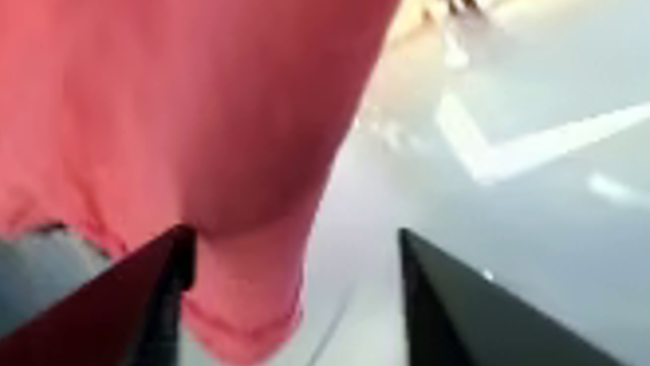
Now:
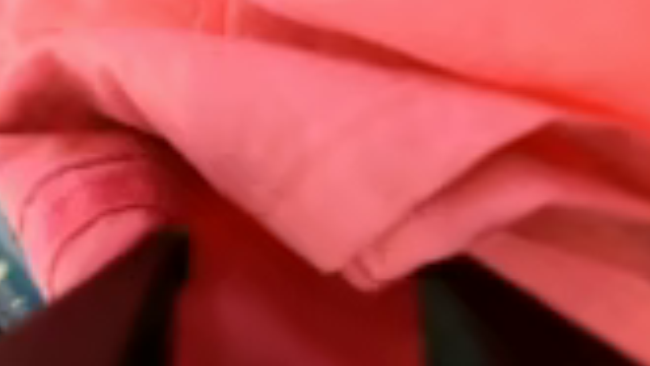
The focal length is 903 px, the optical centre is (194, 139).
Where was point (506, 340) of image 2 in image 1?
on the gripper
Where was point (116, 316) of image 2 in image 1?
on the gripper
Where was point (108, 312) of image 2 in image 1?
on the gripper
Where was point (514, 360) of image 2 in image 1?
on the gripper
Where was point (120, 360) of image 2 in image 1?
on the gripper
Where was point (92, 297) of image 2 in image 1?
on the gripper
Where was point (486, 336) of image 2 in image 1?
on the gripper
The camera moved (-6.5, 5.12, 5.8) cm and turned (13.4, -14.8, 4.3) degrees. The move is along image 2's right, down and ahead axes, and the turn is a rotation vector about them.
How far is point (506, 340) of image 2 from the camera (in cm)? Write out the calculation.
In image 1: it moves with the camera, so can't triangulate
Depth by eye: about 11.9 cm
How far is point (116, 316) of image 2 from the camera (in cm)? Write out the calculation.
In image 1: it moves with the camera, so can't triangulate
Depth by eye: about 12.7 cm
